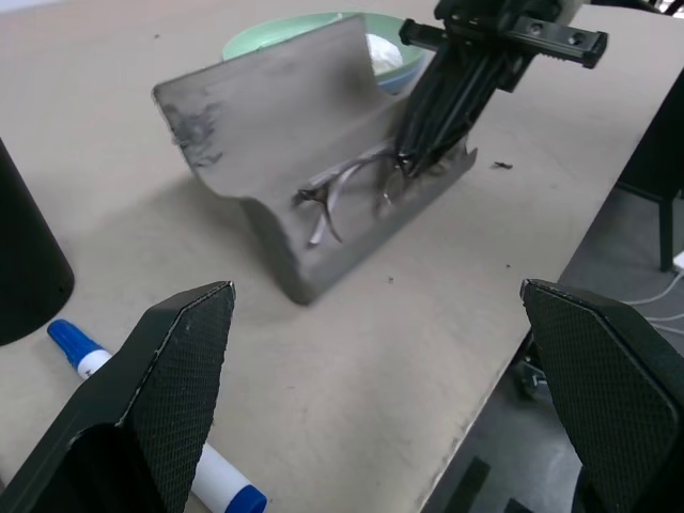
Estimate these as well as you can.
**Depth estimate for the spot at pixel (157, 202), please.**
0.254m

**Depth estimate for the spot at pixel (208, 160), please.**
0.196m

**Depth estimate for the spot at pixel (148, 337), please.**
0.069m

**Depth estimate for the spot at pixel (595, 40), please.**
0.188m

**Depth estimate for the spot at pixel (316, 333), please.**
0.193m

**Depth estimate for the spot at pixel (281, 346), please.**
0.188m

